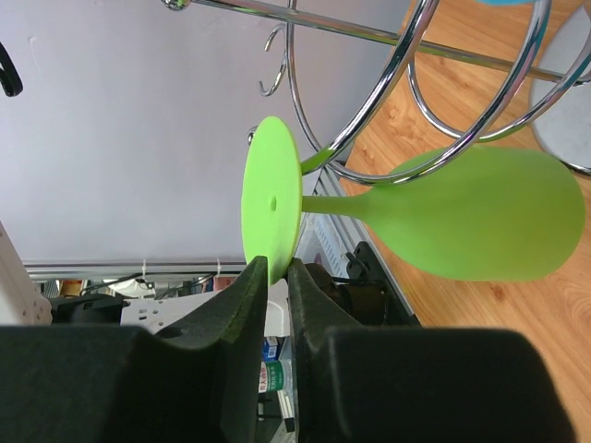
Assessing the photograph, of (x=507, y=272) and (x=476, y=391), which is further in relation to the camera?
(x=507, y=272)

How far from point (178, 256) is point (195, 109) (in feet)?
1.119

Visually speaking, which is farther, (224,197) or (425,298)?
(224,197)

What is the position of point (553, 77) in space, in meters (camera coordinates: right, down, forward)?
(0.155, -0.084, 0.211)

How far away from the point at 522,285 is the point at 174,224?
1.977ft

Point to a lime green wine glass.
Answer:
[480,217]

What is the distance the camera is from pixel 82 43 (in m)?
0.480

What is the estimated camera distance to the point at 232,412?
65mm

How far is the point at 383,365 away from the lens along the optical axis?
31 mm

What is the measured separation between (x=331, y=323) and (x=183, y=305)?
36.4 centimetres

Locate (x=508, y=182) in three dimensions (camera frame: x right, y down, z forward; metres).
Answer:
(0.107, -0.018, 0.176)

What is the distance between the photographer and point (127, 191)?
64.7cm

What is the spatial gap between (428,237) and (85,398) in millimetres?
167

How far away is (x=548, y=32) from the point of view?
30.6 centimetres

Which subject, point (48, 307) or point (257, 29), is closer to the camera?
point (48, 307)

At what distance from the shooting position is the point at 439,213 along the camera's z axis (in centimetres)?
17.0

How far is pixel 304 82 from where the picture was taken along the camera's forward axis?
1.938ft

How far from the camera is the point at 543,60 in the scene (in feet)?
0.946
